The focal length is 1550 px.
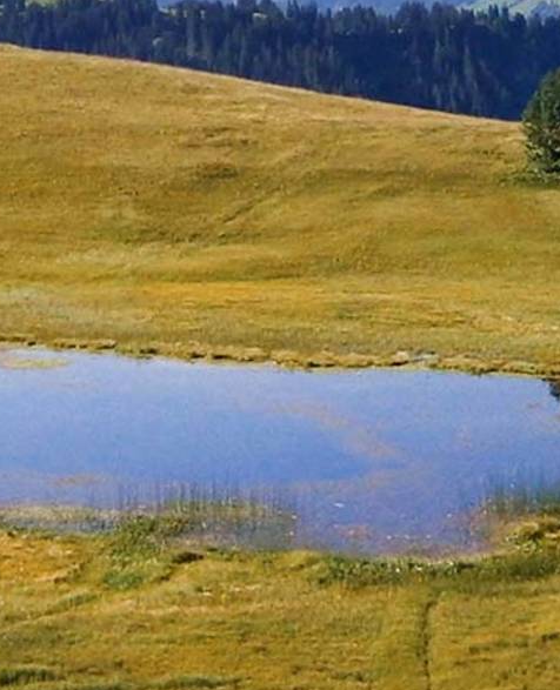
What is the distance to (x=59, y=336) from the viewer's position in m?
67.8

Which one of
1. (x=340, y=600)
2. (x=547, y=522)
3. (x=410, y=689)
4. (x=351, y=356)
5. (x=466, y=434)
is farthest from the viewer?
(x=351, y=356)

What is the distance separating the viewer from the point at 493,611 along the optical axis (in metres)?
36.7

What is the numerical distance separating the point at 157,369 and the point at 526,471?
18.9 metres

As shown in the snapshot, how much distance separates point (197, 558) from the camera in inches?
1595

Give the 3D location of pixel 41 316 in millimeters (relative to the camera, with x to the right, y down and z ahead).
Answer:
(-10986, -1284, 71222)

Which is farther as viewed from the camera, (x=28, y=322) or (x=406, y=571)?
(x=28, y=322)

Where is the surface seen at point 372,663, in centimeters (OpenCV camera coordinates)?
(189, 656, 3289)

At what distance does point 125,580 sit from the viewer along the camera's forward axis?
38.7 m

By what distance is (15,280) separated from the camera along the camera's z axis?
79399mm

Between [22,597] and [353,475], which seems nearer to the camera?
[22,597]

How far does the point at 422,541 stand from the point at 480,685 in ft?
35.3

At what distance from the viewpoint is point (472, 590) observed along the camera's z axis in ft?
126

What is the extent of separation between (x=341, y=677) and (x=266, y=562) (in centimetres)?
855

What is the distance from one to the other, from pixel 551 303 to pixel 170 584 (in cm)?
4049

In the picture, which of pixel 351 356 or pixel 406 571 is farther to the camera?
pixel 351 356

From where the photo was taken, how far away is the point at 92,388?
59.7m

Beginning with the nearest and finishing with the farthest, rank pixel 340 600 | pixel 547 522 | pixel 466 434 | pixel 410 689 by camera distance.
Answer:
pixel 410 689, pixel 340 600, pixel 547 522, pixel 466 434

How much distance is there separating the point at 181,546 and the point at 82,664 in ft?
32.8

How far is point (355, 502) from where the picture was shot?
151 feet

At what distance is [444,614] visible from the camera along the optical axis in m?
36.5

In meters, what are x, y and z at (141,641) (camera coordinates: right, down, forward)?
(-2.96, 6.30, 33.61)

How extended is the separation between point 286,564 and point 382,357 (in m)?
25.8
